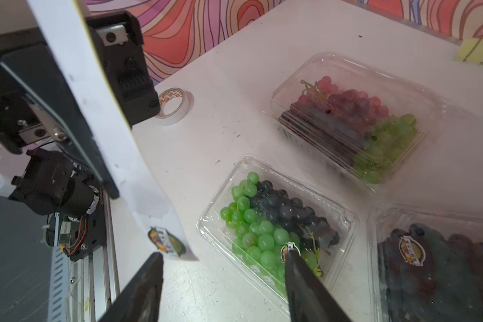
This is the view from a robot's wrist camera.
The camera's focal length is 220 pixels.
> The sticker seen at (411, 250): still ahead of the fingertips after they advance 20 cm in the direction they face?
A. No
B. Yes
A
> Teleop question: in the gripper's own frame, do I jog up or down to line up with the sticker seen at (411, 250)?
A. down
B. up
A
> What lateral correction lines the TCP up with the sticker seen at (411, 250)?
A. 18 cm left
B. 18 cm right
B
